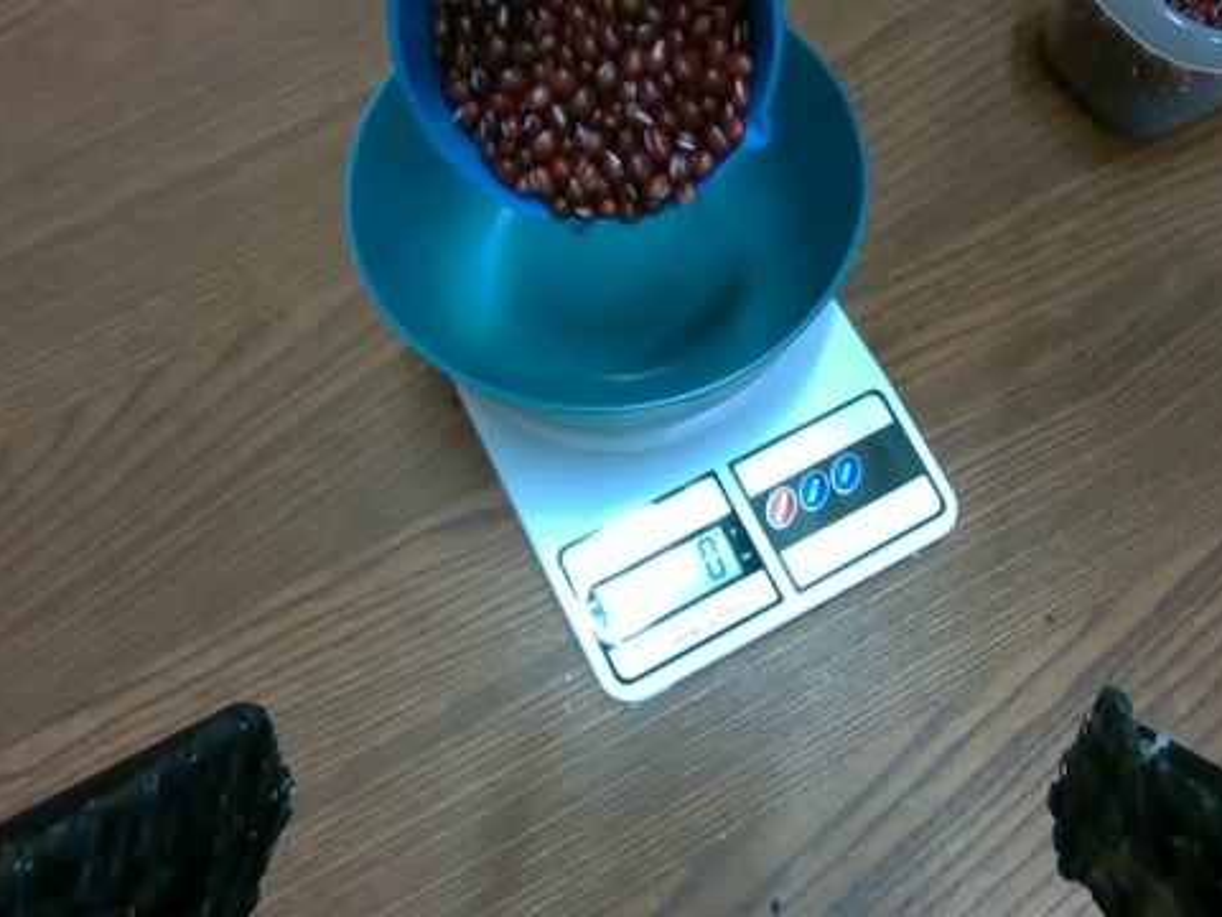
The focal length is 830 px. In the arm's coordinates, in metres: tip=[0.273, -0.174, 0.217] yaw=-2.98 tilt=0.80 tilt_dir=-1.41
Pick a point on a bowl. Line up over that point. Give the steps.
Bowl: at (632, 322)
Where the gripper would land: (684, 752)
Gap right in the image: about -0.022 m
Gap up in the image: about 0.164 m
Image right, in the arm's axes = (cos(yaw), sin(yaw)) = (cos(-2.98), sin(-2.98)) = (-0.987, -0.161)
Image up, in the arm's axes = (-sin(yaw), cos(yaw)) = (0.161, -0.987)
Move = gap right * image right + gap up * image up = -0.022 * (-0.987, -0.161) + 0.164 * (0.161, -0.987) = (0.048, -0.158) m
Target = tip + move = (0.273, -0.174) + (0.048, -0.158) = (0.321, -0.332) m
Distance to move = sqrt(0.048^2 + (-0.158)^2) = 0.165 m
Lined up to begin with (within 0.02 m)? 0.165 >= 0.02, so no
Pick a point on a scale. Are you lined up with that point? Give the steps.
Scale: at (826, 510)
Where the gripper would land: (684, 752)
Gap right in the image: about 0.054 m
Gap up in the image: about 0.087 m
Image right, in the arm's axes = (cos(yaw), sin(yaw)) = (cos(-2.98), sin(-2.98)) = (-0.987, -0.161)
Image up, in the arm's axes = (-sin(yaw), cos(yaw)) = (0.161, -0.987)
Move = gap right * image right + gap up * image up = 0.054 * (-0.987, -0.161) + 0.087 * (0.161, -0.987) = (-0.039, -0.095) m
Target = tip + move = (0.273, -0.174) + (-0.039, -0.095) = (0.234, -0.269) m
Distance to move = sqrt((-0.039)^2 + (-0.095)^2) = 0.103 m
Lined up (within 0.02 m)? 0.103 >= 0.02, so no
